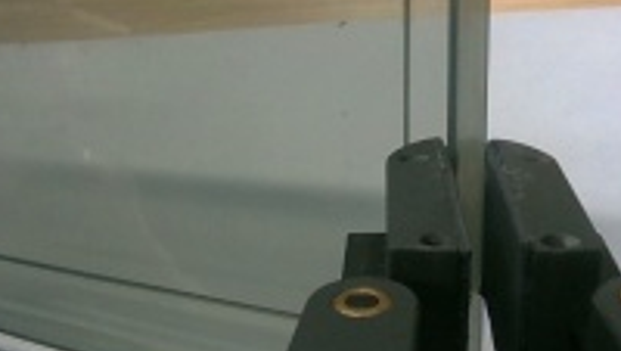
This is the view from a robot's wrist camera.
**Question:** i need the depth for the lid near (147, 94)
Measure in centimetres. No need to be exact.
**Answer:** About 15 centimetres from the camera.

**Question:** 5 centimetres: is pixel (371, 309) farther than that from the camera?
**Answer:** Yes.

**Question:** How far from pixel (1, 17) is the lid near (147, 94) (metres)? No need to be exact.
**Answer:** I get 0.05 metres.

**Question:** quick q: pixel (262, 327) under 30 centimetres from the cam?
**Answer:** Yes.

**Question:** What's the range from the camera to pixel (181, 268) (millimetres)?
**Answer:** 160 millimetres or so.

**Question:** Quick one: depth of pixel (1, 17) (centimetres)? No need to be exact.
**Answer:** 17 centimetres from the camera.

